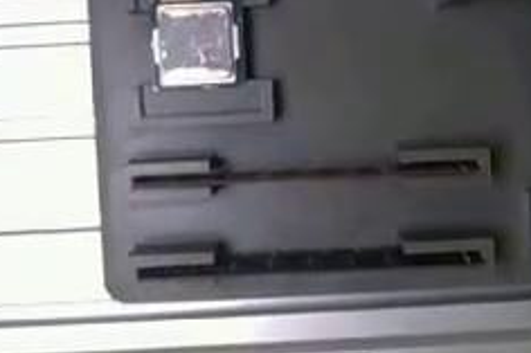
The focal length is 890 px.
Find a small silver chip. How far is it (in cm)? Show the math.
Location: (196, 32)
Edge pixels: (154, 43), (239, 43)
Span in pixels = 239 − 154 = 85 px
Physical span ≈ 3.3 cm
Distance from the camera = focal length × physical span ÷ span in pixels = 890 × 3.3 ÷ 85 = 34.6 cm
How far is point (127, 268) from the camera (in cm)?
35.1
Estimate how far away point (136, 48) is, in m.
0.356
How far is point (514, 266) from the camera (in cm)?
36.7
